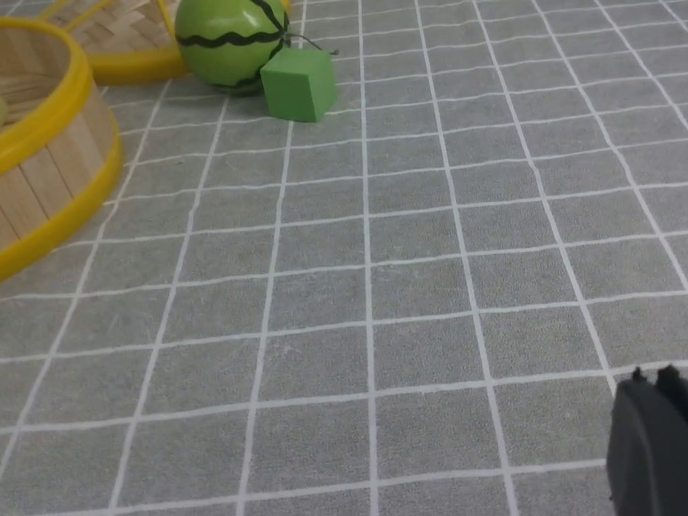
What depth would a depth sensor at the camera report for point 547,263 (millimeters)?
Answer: ~305 mm.
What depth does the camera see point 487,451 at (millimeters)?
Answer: ~237 mm.
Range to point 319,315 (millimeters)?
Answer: ~301 mm.
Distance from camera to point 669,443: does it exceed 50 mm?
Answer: Yep.
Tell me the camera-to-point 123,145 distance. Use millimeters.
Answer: ~445 mm.
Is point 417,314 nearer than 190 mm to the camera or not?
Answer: Nope.
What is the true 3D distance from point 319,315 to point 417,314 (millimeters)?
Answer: ~45 mm.
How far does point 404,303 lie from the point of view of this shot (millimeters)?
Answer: ~300 mm.
